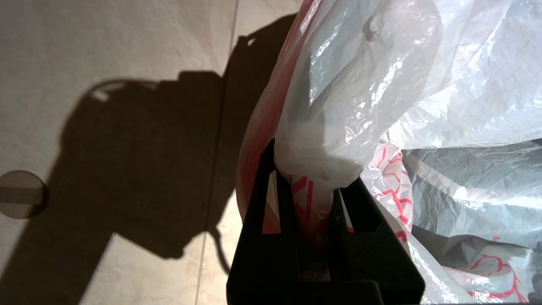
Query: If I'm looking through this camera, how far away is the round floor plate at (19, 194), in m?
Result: 0.345
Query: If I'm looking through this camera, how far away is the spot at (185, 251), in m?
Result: 0.379
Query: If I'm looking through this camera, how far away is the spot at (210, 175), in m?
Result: 0.371
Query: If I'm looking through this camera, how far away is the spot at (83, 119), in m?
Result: 0.348
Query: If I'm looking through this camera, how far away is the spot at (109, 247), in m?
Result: 0.366
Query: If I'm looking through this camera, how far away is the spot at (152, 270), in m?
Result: 0.377
